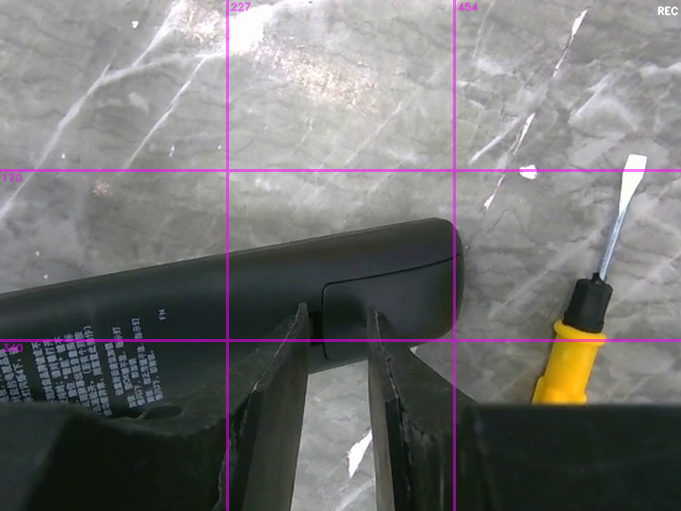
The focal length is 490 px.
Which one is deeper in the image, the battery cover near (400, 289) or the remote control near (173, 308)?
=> The battery cover
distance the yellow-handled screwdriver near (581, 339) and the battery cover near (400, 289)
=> Approximately 7.6 cm
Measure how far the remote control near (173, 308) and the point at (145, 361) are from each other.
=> Approximately 1.7 cm
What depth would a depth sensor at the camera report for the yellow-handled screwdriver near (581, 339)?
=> Approximately 17.9 cm
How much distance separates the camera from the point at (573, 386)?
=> Approximately 18.4 cm
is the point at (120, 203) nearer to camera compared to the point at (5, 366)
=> Nope
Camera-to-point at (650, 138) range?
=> Approximately 18.1 cm
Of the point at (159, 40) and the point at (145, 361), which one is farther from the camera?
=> The point at (159, 40)
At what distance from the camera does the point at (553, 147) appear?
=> Approximately 18.5 cm
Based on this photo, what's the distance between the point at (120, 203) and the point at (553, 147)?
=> Approximately 17.7 cm
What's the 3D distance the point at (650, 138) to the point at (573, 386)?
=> Approximately 10.0 cm
